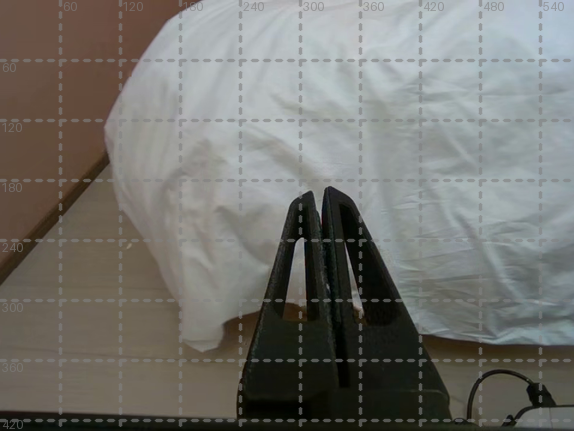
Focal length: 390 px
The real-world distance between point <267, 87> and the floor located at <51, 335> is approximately 0.826 metres.
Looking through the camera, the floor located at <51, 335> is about 0.929 metres away.
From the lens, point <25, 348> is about 0.906 metres away.
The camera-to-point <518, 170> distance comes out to 0.491 metres.
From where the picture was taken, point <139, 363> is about 0.844 metres away.
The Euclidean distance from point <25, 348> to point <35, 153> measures 0.653 metres.
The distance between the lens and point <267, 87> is 0.509 metres.
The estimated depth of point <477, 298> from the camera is 0.557 metres.
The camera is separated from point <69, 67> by 1.420 metres.
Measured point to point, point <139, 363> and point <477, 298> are 0.693 metres apart.
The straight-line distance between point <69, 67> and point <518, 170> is 1.512 metres.
